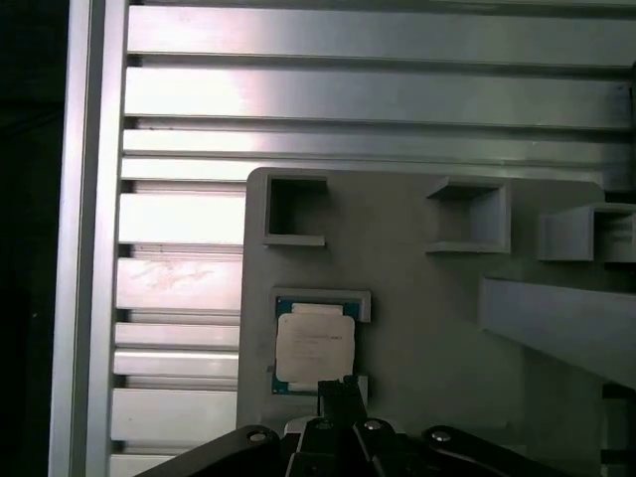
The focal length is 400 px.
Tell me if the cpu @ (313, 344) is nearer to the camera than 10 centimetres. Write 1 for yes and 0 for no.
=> 0
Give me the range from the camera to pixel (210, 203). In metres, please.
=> Pixel (210, 203) sits about 0.243 metres away.
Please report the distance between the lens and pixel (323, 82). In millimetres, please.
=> Maybe 246 millimetres.
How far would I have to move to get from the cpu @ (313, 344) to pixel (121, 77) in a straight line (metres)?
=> Somewhere around 0.203 metres.
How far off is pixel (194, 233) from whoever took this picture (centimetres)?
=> Pixel (194, 233) sits about 24.3 centimetres away.
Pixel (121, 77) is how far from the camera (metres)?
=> 0.246 metres.
